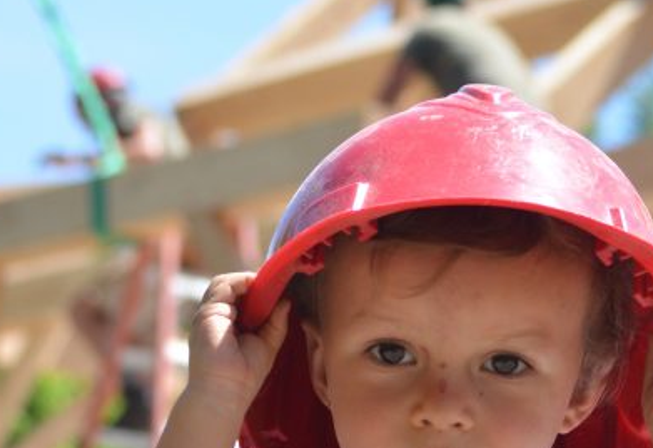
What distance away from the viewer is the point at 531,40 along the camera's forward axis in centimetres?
684

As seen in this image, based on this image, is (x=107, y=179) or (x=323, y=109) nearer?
(x=107, y=179)

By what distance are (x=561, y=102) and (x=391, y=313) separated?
3.93 metres

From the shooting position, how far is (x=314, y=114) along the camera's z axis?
722 centimetres

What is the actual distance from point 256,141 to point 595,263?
143 inches

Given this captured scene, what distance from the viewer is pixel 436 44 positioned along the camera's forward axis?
5.84m

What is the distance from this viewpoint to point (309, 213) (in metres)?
1.78

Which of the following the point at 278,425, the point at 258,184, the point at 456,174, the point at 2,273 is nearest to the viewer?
the point at 456,174

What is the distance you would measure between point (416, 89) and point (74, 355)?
353 centimetres

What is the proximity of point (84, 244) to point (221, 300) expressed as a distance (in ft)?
14.2

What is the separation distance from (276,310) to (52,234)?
4.29 meters

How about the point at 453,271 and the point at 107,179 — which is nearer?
the point at 453,271

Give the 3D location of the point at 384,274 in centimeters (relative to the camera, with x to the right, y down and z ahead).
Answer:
(6, 5, 179)

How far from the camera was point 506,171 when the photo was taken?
1716 mm

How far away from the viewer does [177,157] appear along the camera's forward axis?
19.0 feet

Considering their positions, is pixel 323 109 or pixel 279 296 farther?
pixel 323 109

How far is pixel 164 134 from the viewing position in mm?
6943

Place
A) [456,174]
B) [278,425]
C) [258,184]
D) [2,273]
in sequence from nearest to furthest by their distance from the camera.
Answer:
[456,174]
[278,425]
[258,184]
[2,273]

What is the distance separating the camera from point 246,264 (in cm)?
559

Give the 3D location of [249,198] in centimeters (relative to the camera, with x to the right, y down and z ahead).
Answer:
(-23, -8, 547)

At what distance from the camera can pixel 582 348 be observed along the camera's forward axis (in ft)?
6.06

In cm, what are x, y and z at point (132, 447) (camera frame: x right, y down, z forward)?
(-67, 77, 628)

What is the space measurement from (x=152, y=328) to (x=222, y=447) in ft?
16.4
